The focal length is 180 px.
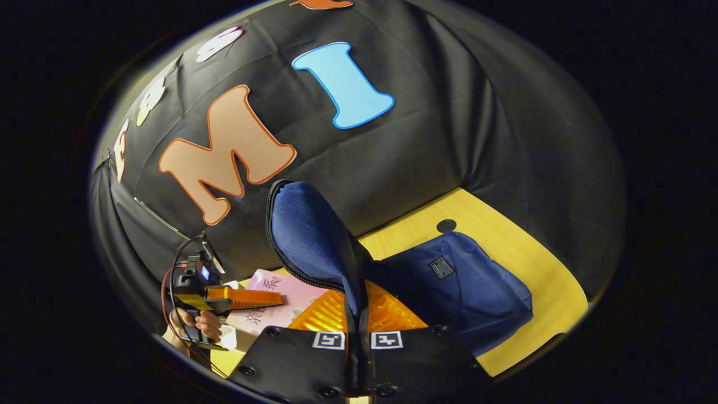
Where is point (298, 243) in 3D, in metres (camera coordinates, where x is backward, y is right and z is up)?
(-0.105, -0.038, -0.026)

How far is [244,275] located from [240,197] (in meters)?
0.422

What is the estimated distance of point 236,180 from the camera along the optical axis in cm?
36.0

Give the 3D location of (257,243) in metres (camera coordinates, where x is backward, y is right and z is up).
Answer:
(-0.491, -0.325, -0.133)

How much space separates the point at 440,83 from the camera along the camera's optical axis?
1.088 feet

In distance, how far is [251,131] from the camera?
31.8 cm

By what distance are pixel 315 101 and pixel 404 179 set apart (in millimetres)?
319

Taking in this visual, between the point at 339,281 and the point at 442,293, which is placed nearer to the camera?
the point at 339,281

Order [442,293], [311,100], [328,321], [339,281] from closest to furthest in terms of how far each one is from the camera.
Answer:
[328,321], [339,281], [442,293], [311,100]

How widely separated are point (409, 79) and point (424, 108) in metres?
0.097

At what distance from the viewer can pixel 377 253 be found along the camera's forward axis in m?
0.462

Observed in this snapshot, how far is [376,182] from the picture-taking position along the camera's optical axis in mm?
456

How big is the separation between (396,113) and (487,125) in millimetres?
298

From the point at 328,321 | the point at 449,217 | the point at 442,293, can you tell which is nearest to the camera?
the point at 328,321

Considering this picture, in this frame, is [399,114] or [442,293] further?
[399,114]

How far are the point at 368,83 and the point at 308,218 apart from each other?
15.78 inches

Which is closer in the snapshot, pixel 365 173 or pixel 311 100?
pixel 311 100

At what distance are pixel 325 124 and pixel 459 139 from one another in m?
0.366

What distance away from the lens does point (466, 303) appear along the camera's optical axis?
7.30 inches

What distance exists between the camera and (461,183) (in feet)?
1.667

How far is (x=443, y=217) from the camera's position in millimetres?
447

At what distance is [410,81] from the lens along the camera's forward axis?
0.329m

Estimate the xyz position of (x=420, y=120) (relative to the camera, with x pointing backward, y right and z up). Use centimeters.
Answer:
(-38.5, 15.5, 24.6)
